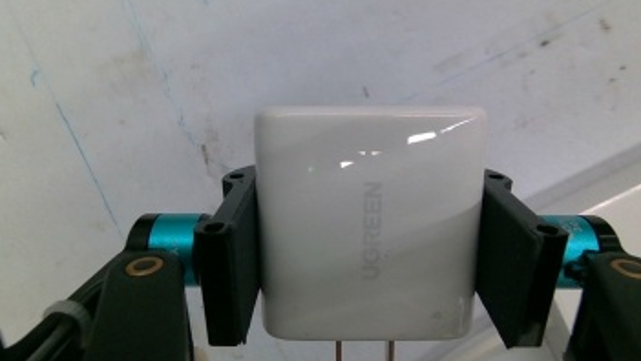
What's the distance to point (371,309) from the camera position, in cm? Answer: 9.1
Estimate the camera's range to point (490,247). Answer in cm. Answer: 8.7
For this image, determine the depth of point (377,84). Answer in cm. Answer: 20.1
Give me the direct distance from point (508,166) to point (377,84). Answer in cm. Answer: 7.9
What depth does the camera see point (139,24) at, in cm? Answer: 20.2
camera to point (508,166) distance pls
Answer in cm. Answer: 19.9
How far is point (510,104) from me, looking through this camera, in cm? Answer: 20.0
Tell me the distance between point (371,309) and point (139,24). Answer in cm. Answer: 18.6
